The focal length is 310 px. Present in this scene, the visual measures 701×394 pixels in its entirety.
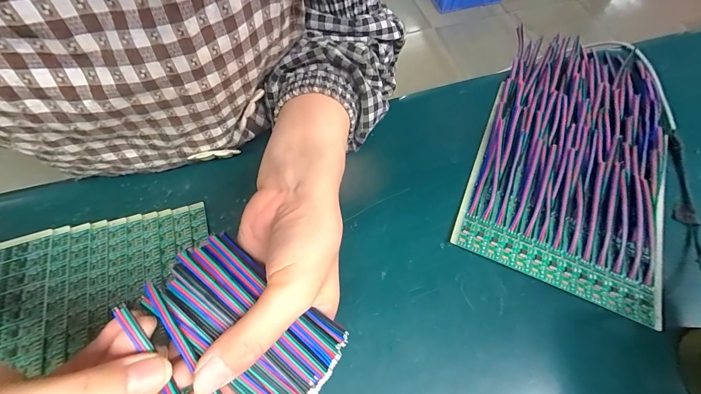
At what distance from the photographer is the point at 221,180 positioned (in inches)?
10.93

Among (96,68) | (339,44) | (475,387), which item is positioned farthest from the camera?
(339,44)

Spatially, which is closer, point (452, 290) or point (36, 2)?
point (36, 2)

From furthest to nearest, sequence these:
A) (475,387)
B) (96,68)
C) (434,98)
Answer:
(434,98), (475,387), (96,68)

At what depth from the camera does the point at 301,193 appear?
17.5cm

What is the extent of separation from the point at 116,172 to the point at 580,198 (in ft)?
1.30

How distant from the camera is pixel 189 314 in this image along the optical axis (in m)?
0.16

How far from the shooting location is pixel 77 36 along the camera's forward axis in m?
0.15

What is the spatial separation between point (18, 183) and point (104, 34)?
2.048ft

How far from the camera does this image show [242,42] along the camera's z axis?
0.613 feet

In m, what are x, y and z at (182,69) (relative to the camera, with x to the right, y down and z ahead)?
(-0.095, -0.072, 0.173)

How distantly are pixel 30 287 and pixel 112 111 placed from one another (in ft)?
0.48

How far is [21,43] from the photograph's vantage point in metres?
0.15

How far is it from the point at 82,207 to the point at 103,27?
0.18 metres

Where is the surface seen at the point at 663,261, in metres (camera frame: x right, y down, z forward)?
(0.250, 0.051, 0.244)

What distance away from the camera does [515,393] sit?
21.3cm

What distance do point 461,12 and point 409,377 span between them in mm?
1750

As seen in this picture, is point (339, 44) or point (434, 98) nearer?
point (339, 44)

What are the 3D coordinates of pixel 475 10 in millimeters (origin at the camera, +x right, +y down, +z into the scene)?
(609, -907, 1491)

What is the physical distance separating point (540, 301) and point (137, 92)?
0.31 meters

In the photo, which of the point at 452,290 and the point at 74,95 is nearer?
the point at 74,95

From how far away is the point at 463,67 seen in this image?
127.3 centimetres

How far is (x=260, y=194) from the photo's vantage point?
183mm
